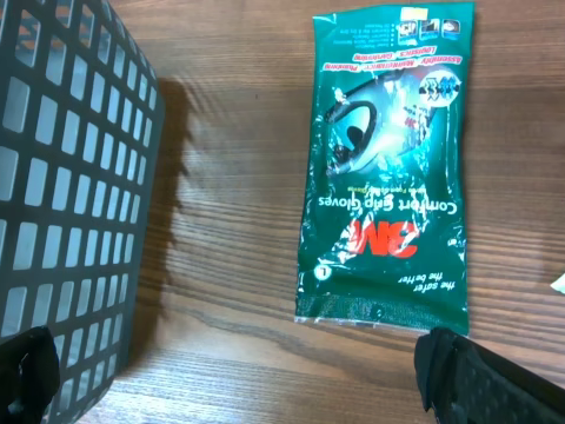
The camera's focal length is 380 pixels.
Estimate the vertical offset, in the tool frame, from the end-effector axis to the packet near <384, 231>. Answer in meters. Down 0.088 m.
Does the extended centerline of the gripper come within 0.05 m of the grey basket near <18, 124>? No.
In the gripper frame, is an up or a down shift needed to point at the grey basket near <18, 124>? Up.
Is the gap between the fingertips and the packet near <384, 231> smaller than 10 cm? No.
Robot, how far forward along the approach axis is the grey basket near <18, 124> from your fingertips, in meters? Around 0.126 m.
